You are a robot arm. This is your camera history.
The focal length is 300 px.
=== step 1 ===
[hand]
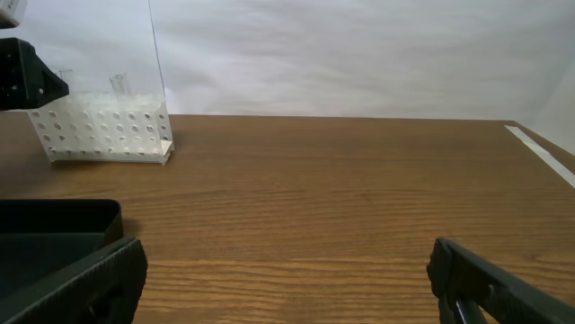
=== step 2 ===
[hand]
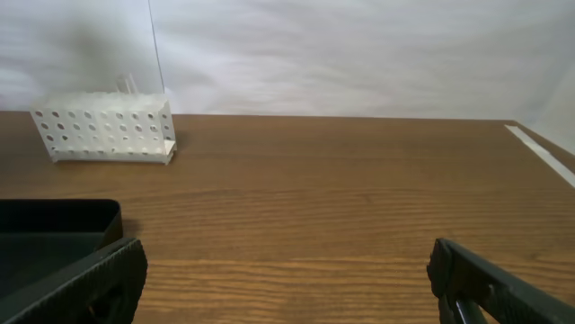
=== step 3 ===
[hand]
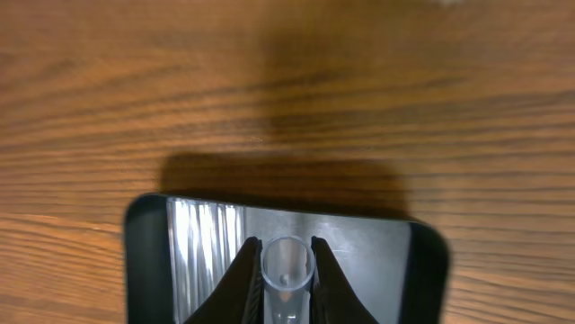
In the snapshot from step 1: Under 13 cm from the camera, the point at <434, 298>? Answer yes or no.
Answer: No.
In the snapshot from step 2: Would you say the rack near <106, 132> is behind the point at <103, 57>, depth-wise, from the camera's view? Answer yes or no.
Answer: No.
